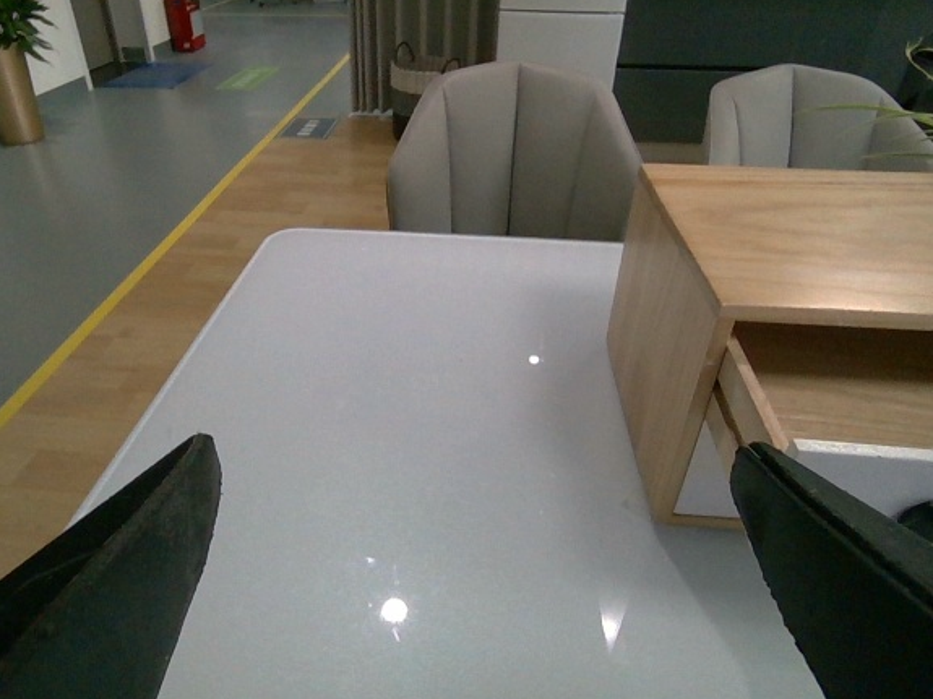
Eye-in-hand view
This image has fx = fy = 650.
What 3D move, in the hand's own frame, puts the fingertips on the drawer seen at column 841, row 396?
right by 27.9 cm, down by 18.8 cm and forward by 27.1 cm
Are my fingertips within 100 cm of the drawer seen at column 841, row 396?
yes
